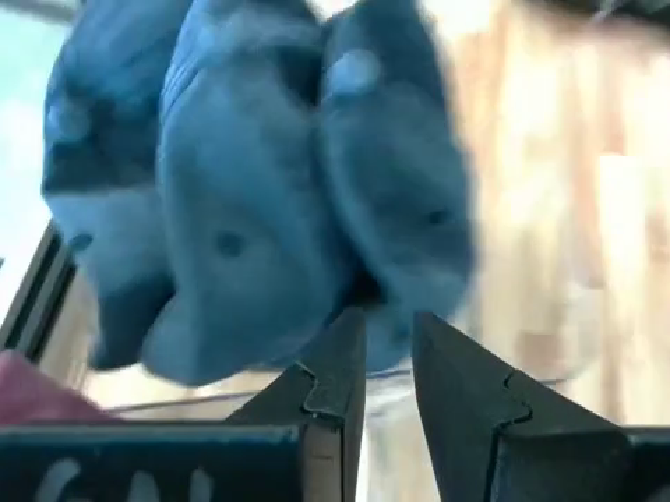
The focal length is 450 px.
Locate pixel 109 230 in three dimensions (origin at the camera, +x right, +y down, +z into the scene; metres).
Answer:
(-0.078, -0.007, 0.159)

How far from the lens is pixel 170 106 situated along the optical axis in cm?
14.6

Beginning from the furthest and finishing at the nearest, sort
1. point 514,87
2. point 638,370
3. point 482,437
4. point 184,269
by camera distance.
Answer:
point 514,87 > point 638,370 > point 184,269 > point 482,437

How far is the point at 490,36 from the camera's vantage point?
1.492 feet

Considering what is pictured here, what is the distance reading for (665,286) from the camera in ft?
1.247

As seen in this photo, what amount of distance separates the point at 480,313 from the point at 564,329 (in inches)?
2.84

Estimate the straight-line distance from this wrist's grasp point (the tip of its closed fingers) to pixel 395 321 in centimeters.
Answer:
5.0

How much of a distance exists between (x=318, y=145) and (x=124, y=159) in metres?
0.082

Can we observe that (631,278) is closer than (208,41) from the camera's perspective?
No

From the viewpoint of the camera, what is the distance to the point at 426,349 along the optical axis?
90 mm

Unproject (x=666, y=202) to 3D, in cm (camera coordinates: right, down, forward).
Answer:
(31.8, -4.6, 41.5)

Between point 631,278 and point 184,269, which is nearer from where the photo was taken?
point 184,269

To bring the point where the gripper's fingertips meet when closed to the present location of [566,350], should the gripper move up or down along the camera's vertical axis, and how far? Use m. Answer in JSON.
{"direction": "down", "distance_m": 0.058}

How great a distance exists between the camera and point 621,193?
41.0 cm

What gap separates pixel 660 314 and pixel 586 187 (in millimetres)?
127

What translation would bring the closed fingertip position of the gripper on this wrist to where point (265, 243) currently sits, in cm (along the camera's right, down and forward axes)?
(-3.8, -2.2, 4.1)

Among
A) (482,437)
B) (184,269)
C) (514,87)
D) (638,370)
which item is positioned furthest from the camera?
(514,87)

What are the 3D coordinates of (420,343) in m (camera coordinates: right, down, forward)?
(0.018, 0.020, 0.094)

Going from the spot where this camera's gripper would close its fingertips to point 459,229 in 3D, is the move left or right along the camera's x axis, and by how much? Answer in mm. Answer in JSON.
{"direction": "right", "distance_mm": 30}

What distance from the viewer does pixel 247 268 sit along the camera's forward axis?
0.148m

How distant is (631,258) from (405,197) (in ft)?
1.095

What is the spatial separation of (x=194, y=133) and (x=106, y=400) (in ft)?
0.692

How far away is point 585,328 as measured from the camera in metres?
0.353

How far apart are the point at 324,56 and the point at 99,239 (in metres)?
0.102

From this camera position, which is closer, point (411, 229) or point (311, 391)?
point (311, 391)

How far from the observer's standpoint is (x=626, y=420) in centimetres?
33.0

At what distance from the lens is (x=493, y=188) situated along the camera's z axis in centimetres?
38.7
